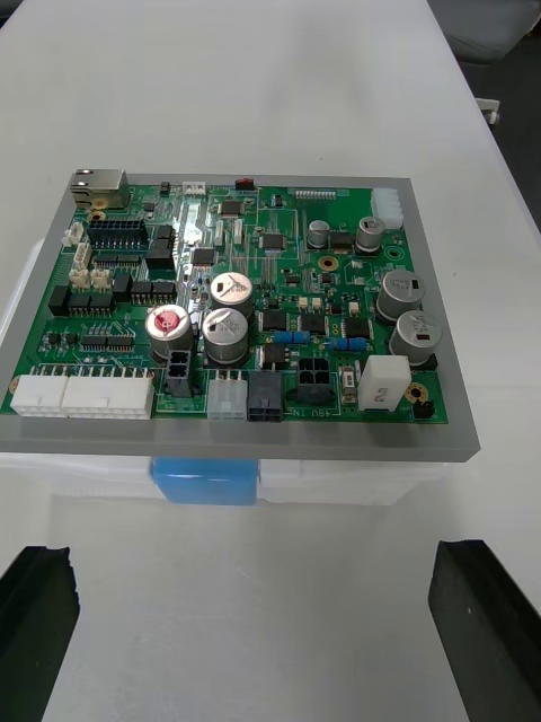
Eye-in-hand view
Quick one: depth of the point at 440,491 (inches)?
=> The depth is 12.1 in.
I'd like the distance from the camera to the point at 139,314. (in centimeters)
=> 19.5 cm or so.
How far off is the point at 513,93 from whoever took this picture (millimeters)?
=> It's roughly 2223 mm from the lens.
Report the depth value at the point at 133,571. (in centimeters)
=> Looks like 28.1 cm.
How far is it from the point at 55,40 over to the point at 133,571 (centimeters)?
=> 79.1 cm
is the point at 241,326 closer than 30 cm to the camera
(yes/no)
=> yes
